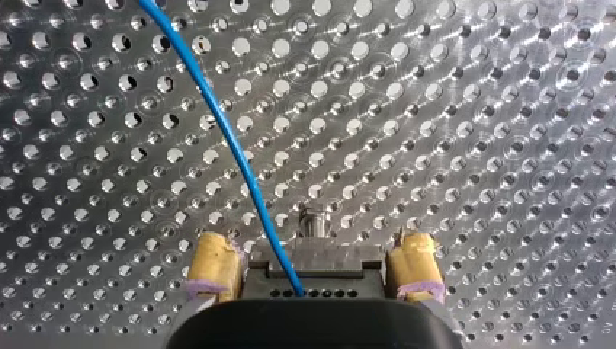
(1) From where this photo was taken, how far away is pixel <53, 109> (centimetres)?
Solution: Maybe 23.5 cm.
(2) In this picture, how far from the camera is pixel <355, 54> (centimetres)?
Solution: Pixel <355, 54> sits about 22.1 cm away.
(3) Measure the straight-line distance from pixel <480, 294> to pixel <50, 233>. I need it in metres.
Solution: approx 0.275 m
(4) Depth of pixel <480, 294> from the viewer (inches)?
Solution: Somewhere near 11.4 in.
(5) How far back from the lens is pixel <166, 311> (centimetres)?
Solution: The depth is 29.5 cm.
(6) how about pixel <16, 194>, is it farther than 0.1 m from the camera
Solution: Yes.
